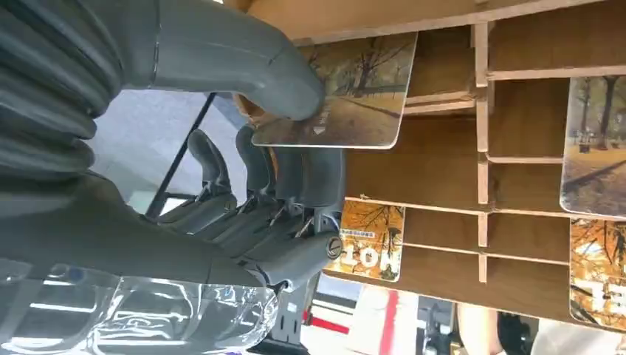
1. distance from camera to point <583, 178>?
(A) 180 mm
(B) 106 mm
B
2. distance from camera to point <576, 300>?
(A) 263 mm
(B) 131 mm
B
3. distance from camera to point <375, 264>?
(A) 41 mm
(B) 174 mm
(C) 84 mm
B
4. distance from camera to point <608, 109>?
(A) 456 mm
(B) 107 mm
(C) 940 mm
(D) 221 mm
B
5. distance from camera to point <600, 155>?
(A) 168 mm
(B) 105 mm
B
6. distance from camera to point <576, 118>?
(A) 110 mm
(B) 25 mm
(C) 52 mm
A
